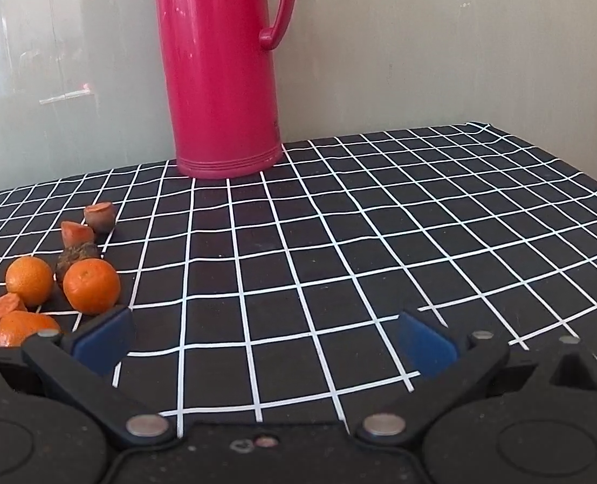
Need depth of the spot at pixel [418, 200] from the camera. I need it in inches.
14.5
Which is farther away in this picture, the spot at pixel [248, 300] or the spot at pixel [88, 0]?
spot at pixel [88, 0]
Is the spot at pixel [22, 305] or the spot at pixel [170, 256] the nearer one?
spot at pixel [22, 305]
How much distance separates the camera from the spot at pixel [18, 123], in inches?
18.1
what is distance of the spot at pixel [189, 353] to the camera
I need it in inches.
8.5
